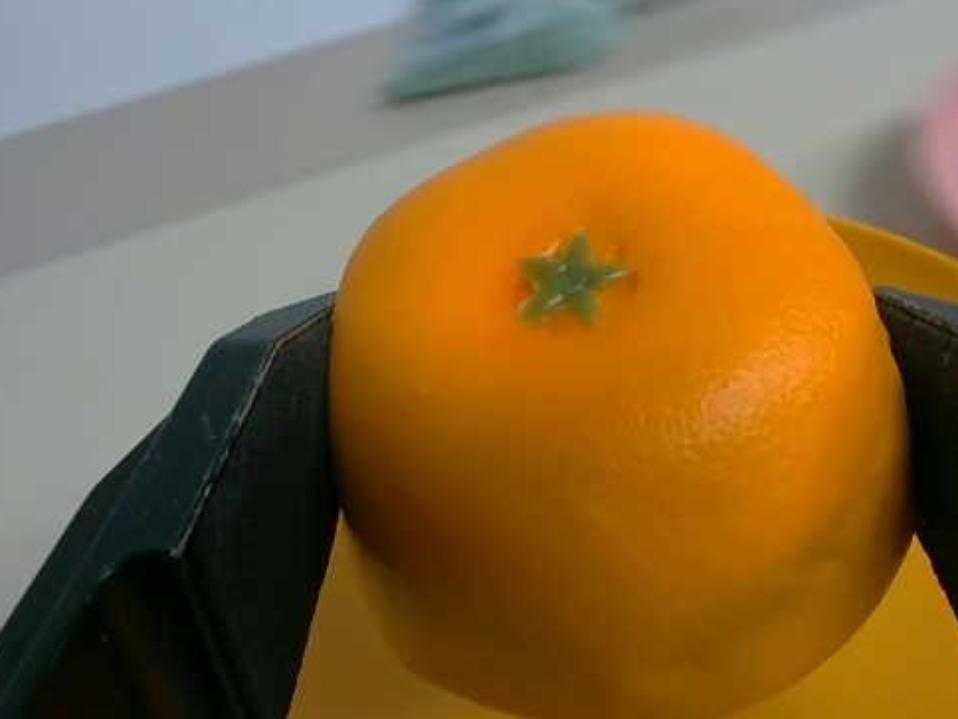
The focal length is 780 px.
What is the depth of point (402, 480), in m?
0.07
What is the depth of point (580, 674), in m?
0.07
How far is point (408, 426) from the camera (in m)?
0.07
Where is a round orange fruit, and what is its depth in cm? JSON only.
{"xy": [618, 424], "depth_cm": 6.9}
